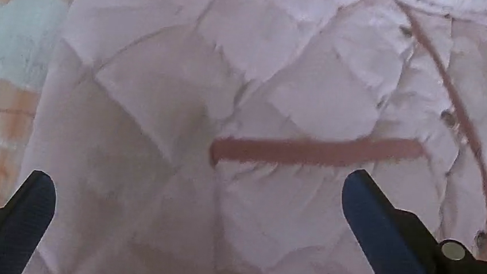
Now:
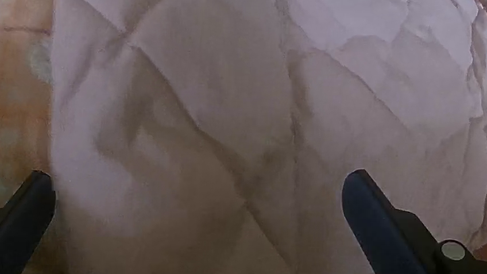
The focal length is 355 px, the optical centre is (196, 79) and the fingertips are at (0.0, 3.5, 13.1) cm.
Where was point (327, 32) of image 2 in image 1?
[263, 251]
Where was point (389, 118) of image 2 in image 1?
out of view
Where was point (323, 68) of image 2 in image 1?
out of view
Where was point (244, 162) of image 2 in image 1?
out of view
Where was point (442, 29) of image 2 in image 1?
[405, 198]
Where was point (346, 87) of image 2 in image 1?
out of view
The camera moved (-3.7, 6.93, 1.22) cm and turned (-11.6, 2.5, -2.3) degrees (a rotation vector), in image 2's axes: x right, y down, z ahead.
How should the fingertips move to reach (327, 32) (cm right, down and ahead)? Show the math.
In image 1: (263, 251)
Lens distortion: too large to triangulate
Depth ≈ 14.8 cm
Right of the camera ≈ 5.8 cm
Down from the camera ≈ -2.1 cm
Offset = (right, down, depth) − fingertips = (5.8, -2.1, 14.8) − (0.0, 3.5, 13.1) = (5.8, -5.6, 1.7) cm
Between the fingers? no
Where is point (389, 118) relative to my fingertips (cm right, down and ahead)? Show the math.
In image 1: out of view, so can't triangulate
Depth ≈ 14.0 cm
Right of the camera ≈ 8.6 cm
Down from the camera ≈ 1.7 cm
Offset = (right, down, depth) − fingertips = (8.6, 1.7, 14.0) − (0.0, 3.5, 13.1) = (8.6, -1.8, 0.9) cm
Between the fingers? no
